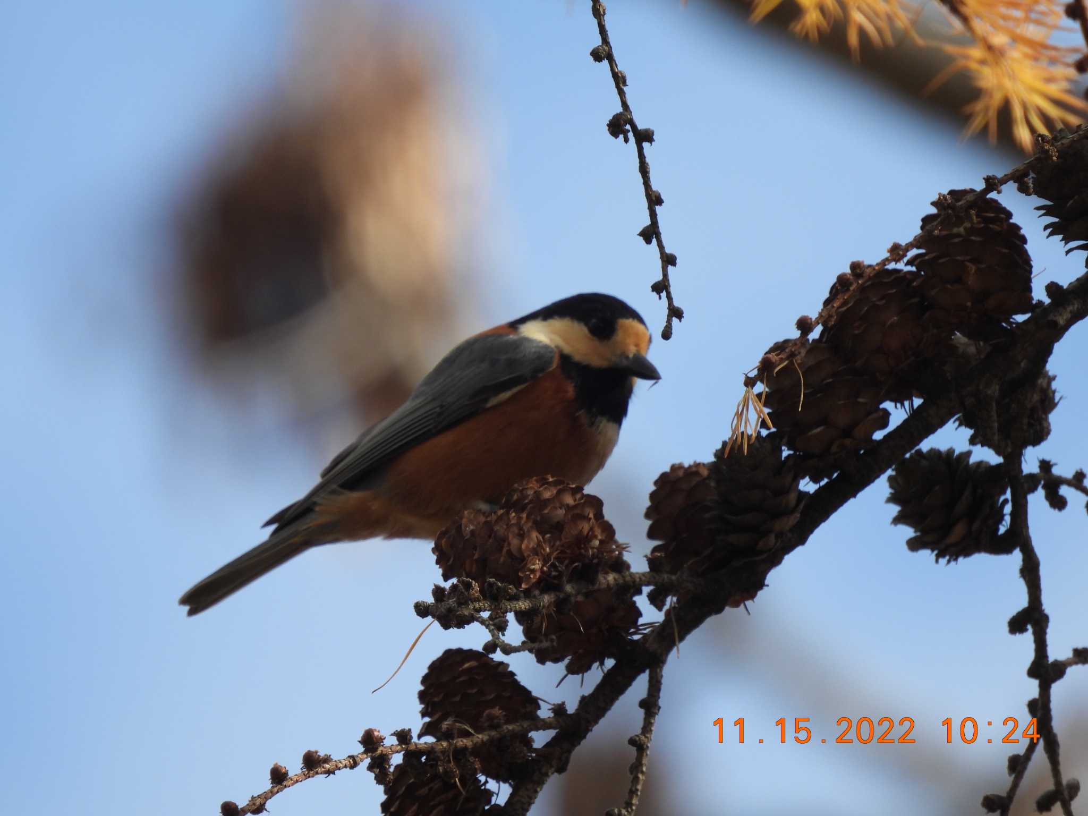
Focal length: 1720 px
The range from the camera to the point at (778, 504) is 26.6cm.
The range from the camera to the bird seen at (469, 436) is 40.6cm.
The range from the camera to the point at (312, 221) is 44.4cm.
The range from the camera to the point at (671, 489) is 28.5cm.
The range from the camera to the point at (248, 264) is 44.5cm.
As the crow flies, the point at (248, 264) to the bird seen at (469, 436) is 8.3cm.
